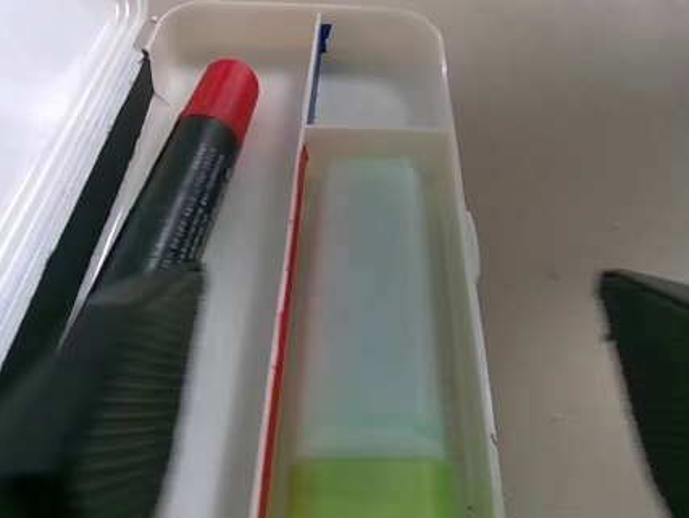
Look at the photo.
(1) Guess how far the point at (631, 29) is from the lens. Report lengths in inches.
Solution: 8.7
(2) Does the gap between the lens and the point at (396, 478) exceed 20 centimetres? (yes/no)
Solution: no
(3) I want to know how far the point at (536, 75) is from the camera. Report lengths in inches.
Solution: 7.9
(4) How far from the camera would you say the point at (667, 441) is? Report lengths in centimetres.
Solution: 8.2
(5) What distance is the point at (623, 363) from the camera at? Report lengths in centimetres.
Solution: 9.7
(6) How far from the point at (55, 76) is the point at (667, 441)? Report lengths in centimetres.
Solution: 15.2
